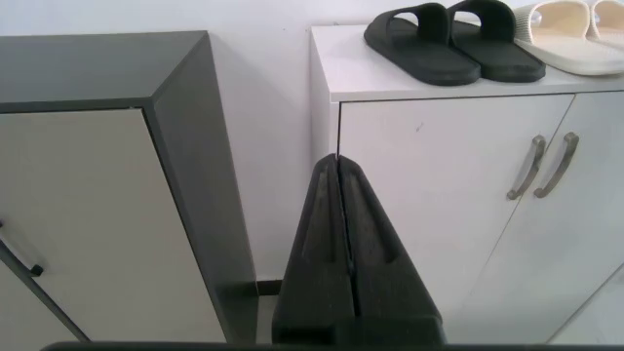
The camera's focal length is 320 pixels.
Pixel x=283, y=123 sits 0.839 m from the camera.
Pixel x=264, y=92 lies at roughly 0.782 m from the camera.
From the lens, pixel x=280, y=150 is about 0.889 m away.
